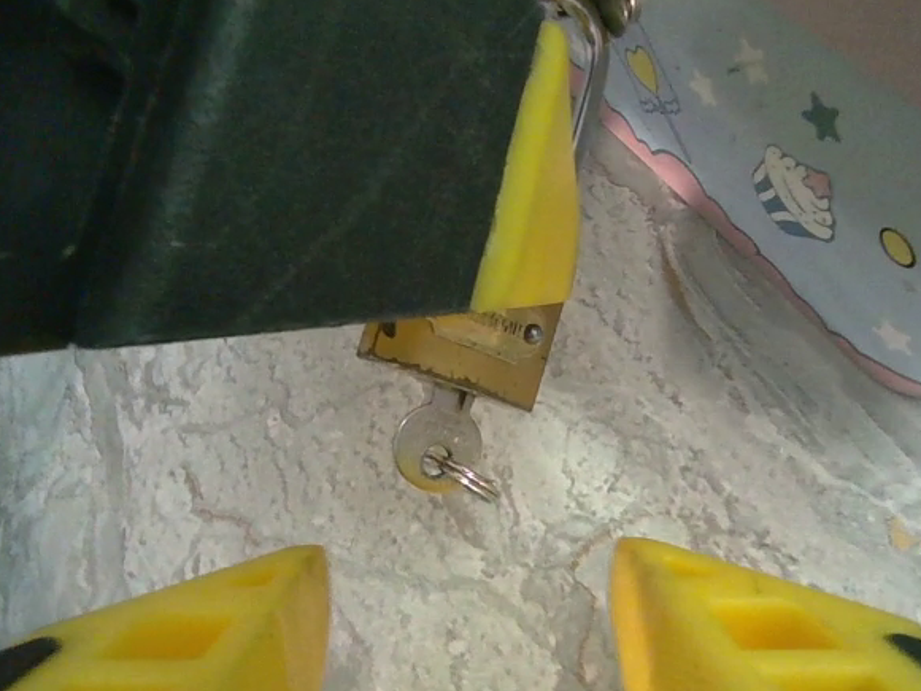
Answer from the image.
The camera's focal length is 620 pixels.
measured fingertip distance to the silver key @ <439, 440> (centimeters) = 2.5
